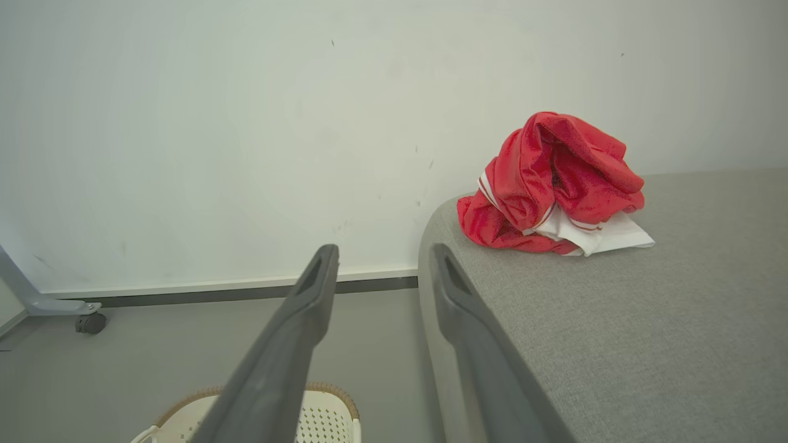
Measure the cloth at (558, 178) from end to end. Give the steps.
Real size: about 14.4 cm
Edges: (553, 250), (564, 114)
Size in the image = sqrt((564 - 553)^2 + (250 - 114)^2) = 136 px
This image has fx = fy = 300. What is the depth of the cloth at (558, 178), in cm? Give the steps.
Depth = focal length * real size / size in the image = 300 * 14.4 / 136 = 31.8 cm
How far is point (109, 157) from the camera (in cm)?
63.7
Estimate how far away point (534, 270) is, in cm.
32.8
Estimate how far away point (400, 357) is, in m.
0.65
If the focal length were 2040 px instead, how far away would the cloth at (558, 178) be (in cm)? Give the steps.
Depth = focal length * real size / size in the image = 2040 * 14.4 / 136 = 216.0 cm
